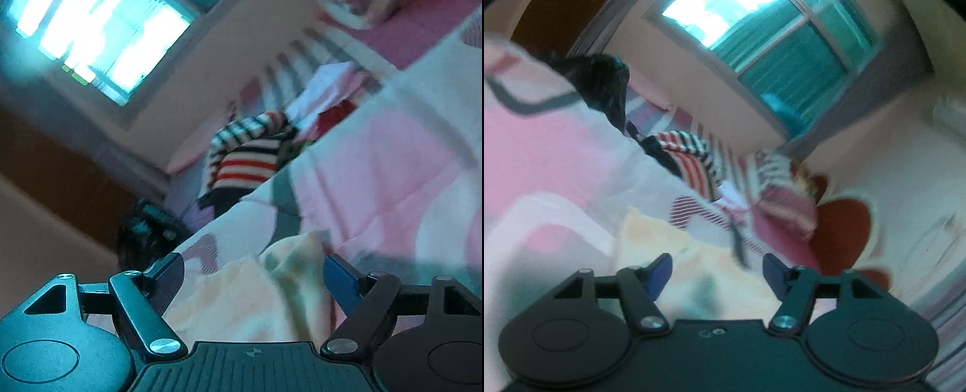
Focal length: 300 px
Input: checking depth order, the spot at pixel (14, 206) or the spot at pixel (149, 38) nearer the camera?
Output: the spot at pixel (149, 38)
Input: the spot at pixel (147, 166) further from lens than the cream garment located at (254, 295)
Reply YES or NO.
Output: YES
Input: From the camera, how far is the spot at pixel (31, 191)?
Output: 7.4 feet
